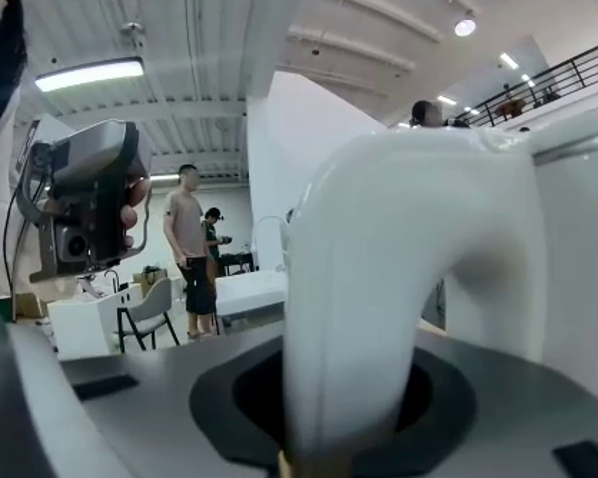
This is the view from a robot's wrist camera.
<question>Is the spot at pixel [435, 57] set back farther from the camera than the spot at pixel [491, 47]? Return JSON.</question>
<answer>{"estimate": true}</answer>
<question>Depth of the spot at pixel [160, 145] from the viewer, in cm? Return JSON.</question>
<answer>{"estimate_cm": 342}</answer>
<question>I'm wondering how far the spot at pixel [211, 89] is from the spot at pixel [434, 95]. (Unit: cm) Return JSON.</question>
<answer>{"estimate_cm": 617}</answer>
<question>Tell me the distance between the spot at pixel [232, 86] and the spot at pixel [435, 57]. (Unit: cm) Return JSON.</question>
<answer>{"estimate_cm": 621}</answer>
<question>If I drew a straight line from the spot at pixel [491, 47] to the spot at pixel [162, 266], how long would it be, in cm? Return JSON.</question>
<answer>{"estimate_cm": 983}</answer>
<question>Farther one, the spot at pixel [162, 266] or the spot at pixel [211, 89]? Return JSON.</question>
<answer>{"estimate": "spot at pixel [162, 266]"}</answer>
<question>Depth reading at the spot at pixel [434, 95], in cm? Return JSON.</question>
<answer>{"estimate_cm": 476}</answer>
